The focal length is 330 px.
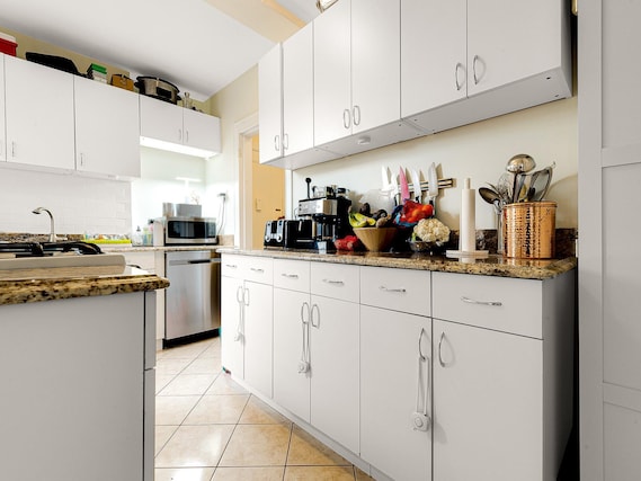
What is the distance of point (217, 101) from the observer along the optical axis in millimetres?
4057

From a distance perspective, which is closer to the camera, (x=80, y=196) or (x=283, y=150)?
(x=283, y=150)

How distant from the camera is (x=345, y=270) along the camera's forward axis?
1.49m

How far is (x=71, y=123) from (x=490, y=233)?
3.48 metres

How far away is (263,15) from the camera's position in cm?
254

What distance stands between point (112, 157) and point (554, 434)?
3.77m

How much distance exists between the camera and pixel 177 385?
2391mm

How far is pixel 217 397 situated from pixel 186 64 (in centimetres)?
315

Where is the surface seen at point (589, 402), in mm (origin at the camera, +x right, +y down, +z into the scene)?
(862, 518, 1024)

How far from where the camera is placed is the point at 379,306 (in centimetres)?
135

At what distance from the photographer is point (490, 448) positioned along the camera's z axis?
1.02 meters

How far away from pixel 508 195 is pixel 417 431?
105 centimetres

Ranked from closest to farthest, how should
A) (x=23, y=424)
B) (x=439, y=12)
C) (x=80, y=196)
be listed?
(x=23, y=424) → (x=439, y=12) → (x=80, y=196)

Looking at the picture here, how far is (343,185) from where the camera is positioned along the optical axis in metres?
2.45

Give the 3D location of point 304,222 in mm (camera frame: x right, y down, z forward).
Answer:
(-106, -127, 2325)

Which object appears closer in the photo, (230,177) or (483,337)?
(483,337)

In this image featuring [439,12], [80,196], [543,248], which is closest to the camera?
[543,248]

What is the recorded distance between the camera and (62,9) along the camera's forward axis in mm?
2654

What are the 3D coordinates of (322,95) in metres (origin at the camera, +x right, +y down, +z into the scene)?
(0.02, -0.91, 2.08)

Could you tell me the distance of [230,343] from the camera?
2.40 m

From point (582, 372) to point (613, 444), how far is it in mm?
212

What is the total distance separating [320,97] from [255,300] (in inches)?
53.1

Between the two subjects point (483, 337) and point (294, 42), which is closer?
point (483, 337)
